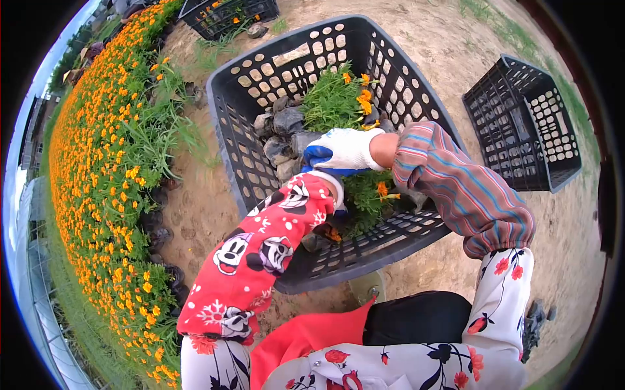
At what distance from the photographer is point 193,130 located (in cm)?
57.2

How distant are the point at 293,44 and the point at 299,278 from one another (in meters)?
0.444

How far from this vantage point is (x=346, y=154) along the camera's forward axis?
10.03 inches

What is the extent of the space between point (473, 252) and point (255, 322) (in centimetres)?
27.8

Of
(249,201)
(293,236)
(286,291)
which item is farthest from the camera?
(249,201)

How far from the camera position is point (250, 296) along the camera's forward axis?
0.640 ft

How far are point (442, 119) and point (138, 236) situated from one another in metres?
0.896

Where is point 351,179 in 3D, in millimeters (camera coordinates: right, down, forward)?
(78, -49, 360)

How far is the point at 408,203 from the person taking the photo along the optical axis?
425 mm

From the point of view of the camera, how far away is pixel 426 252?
0.491m

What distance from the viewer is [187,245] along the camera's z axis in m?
0.635

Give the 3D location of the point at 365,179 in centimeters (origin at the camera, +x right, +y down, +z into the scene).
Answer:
(9.5, -4.6, 32.5)

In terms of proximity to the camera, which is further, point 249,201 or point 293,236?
point 249,201

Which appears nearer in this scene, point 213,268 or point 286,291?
point 213,268

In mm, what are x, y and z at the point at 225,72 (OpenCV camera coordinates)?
(-168, -270, 308)

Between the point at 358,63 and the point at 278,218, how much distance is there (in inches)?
17.15

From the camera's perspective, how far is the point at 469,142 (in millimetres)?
448

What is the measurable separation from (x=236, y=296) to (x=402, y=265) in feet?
1.548

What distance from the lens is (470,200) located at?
0.559ft

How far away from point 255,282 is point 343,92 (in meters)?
0.426

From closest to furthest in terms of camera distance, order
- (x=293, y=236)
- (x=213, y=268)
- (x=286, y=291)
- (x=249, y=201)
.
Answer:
1. (x=213, y=268)
2. (x=293, y=236)
3. (x=286, y=291)
4. (x=249, y=201)

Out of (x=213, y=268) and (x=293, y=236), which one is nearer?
(x=213, y=268)

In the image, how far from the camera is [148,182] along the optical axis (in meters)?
0.475
